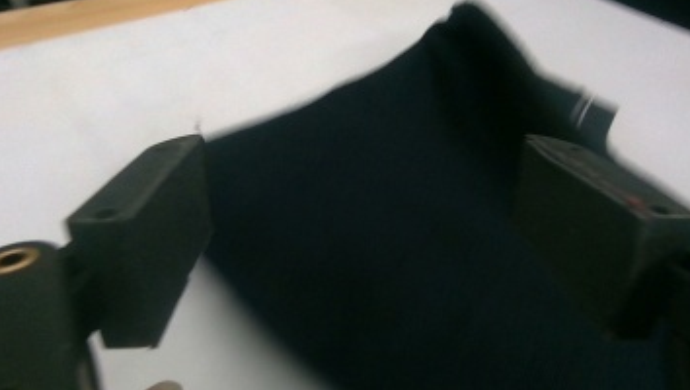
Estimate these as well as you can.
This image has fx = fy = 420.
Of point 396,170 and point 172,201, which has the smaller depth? point 172,201
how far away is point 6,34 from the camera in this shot 31.8 centimeters
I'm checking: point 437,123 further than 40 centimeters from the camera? no
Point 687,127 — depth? 30.7 centimeters
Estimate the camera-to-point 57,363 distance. 5.0 centimeters
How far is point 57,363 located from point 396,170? 19.2 centimeters
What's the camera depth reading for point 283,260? 18.5 centimeters
